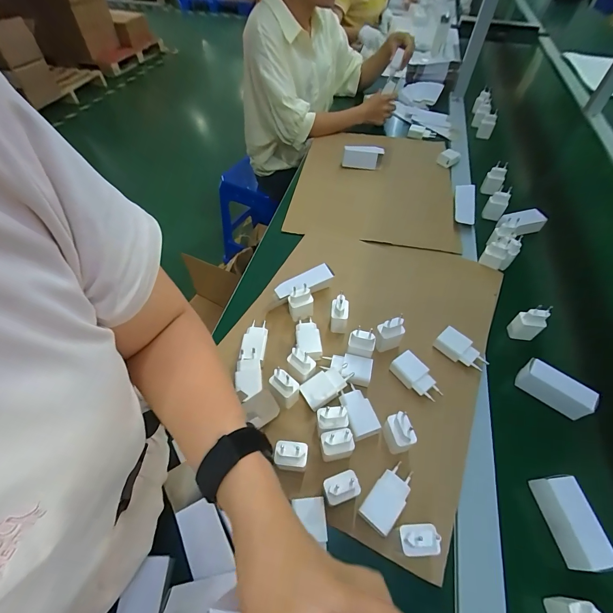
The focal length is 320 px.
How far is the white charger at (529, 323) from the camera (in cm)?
54.4
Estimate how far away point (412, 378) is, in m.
0.471
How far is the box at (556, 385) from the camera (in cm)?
48.4
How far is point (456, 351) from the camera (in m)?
0.500
